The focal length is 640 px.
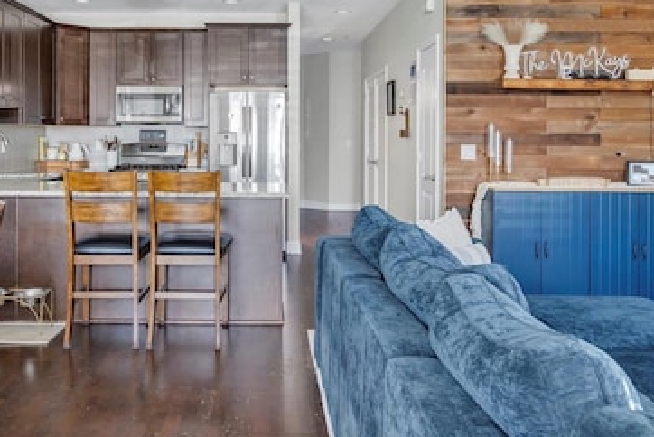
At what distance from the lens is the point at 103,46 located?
6.48 meters

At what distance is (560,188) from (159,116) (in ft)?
13.1

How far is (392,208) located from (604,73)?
9.57 ft

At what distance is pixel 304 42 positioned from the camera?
8.80 m

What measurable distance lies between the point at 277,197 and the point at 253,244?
1.12 feet

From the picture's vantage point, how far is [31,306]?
391 cm

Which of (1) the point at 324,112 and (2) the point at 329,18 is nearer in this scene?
(2) the point at 329,18

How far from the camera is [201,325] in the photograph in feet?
13.4

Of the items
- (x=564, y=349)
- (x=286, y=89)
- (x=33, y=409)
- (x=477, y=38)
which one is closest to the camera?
(x=564, y=349)

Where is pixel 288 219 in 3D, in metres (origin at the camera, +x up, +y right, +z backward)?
(0.00, -0.42, -6.73)

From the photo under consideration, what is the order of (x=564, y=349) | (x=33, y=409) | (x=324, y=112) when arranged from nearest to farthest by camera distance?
1. (x=564, y=349)
2. (x=33, y=409)
3. (x=324, y=112)

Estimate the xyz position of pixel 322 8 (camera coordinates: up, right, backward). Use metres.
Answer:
(2.22, -0.05, -6.55)

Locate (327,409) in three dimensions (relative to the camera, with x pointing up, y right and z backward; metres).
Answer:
(-0.76, -0.01, -2.68)

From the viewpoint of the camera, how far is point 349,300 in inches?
79.8

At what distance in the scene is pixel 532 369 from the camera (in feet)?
3.37

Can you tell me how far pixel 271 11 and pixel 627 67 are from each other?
11.1 feet

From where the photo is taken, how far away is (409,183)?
6.47 m

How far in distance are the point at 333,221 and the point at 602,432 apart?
27.1 feet

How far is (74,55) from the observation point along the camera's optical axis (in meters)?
6.39

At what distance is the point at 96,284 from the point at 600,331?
2.86 m

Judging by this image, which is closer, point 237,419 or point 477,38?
point 237,419

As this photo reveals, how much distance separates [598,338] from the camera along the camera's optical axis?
263 cm

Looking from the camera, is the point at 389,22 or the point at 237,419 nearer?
the point at 237,419
